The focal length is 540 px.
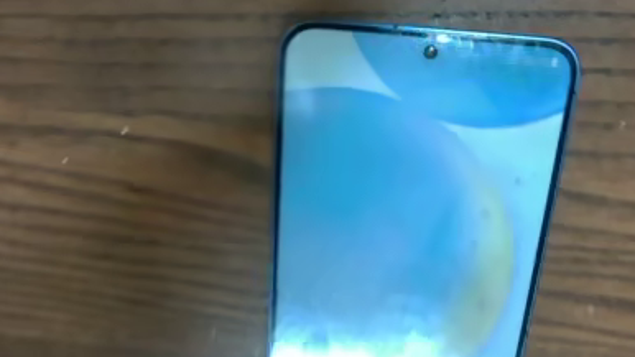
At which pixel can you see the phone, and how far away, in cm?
(410, 252), 14.6 cm

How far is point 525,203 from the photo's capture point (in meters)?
0.140

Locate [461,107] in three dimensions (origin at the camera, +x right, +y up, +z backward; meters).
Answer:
(0.037, 0.018, -0.135)

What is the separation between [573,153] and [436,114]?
0.043 metres

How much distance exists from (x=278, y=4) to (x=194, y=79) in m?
0.030

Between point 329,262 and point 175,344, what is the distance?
0.059 meters

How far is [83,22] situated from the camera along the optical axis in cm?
14.4

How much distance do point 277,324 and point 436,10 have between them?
0.097 meters

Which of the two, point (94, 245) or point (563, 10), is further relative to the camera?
point (94, 245)

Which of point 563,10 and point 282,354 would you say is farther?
point 282,354

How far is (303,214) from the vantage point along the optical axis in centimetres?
14.5

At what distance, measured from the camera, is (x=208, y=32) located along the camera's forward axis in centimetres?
14.3

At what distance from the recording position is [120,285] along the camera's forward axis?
16.2cm

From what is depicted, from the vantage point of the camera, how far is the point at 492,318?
0.489 feet

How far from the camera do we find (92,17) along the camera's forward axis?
144 mm

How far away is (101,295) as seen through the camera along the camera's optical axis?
163 mm

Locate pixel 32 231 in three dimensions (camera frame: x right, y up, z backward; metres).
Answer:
(-0.082, -0.016, -0.159)
